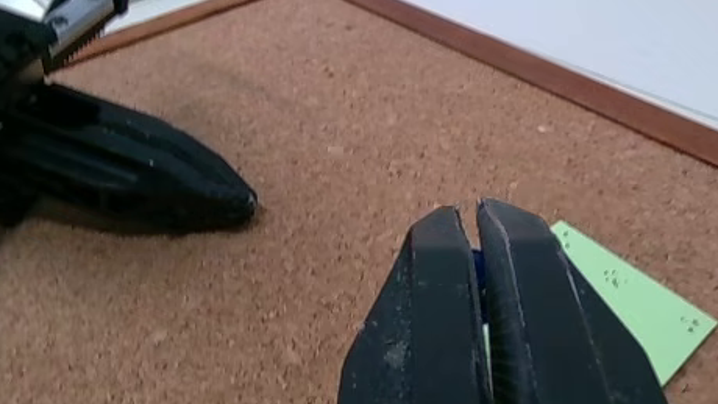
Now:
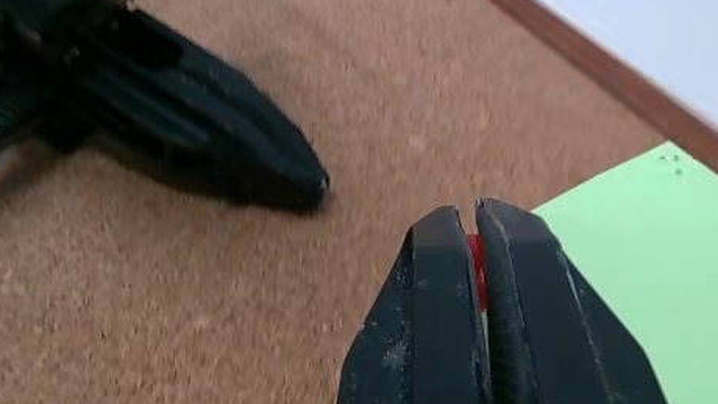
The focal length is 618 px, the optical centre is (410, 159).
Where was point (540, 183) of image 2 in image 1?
[449, 159]
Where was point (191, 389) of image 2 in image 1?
[157, 391]
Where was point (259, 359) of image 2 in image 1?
[216, 354]
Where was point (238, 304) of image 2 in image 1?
[190, 314]
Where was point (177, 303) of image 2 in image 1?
[135, 326]
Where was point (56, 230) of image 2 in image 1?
[13, 291]
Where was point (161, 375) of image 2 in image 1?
[128, 386]
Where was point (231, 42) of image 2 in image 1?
[154, 103]
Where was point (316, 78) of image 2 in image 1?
[236, 117]
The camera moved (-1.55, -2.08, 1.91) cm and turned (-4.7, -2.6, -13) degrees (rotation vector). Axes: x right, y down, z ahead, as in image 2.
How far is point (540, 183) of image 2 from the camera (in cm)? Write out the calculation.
Match in image 1: (449, 159)
Lens distortion: small
Without the rotation = (449, 159) rotated by (4.7, 2.6, 13) degrees = (482, 121)
Disparity in y = 121 - 183 = -62 px
Pixels from centre = 121 - 159 = -38 px
Depth = (focal length × move down - pixels from centre × move ahead) / disparity = (618 × (-2.08) - (-38) × 1.91) / (-62) = (-1285.44 - (-72.58)) / (-62) = -1212.86 / (-62) = 19.6 cm
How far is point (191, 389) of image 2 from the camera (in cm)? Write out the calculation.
Match in image 1: (157, 391)
Lens distortion: small
Without the rotation = (157, 391) rotated by (4.7, 2.6, 13) degrees = (156, 275)
Disparity in y = 275 - 389 = -114 px
Pixels from centre = 275 - 159 = 116 px
Depth = (focal length × move down - pixels from centre × move ahead) / disparity = (618 × (-2.08) - 116 × 1.91) / (-114) = (-1285.44 - 221.56) / (-114) = -1507 / (-114) = 13.2 cm
